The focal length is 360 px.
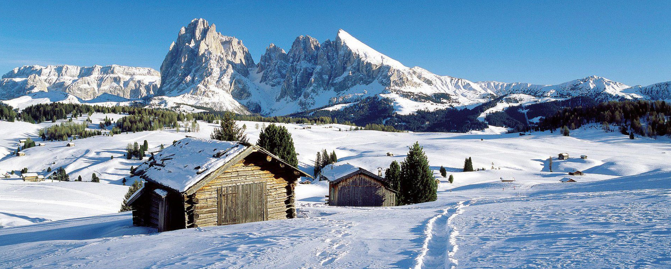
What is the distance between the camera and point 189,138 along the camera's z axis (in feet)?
74.9

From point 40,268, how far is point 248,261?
565cm

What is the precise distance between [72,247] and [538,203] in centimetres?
1934

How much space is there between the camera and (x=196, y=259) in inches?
356

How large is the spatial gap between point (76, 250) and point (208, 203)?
255 inches

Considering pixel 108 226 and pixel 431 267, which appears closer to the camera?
pixel 431 267

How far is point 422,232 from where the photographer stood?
11414 millimetres

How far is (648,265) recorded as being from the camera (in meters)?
6.08

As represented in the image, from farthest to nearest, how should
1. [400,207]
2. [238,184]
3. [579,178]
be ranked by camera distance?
[579,178] > [400,207] > [238,184]

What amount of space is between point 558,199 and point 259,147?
15.6 metres

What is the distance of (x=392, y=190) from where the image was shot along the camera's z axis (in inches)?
1430

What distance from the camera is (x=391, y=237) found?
1098cm

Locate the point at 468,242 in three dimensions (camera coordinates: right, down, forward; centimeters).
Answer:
(350, 283, 945)

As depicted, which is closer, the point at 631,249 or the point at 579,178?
the point at 631,249

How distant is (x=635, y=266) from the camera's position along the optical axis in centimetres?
612

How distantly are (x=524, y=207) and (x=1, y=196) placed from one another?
52.1 metres

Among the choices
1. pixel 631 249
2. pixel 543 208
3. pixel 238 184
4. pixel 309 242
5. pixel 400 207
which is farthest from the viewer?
pixel 400 207

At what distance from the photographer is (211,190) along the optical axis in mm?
17726

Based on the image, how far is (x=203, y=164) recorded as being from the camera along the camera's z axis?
17.3 meters

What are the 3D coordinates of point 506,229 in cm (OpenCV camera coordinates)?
(523, 289, 1097)

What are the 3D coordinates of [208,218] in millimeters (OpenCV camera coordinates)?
(-6177, 4068, 17491)

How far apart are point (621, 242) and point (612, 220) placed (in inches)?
128

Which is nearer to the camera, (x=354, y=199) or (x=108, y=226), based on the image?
(x=108, y=226)
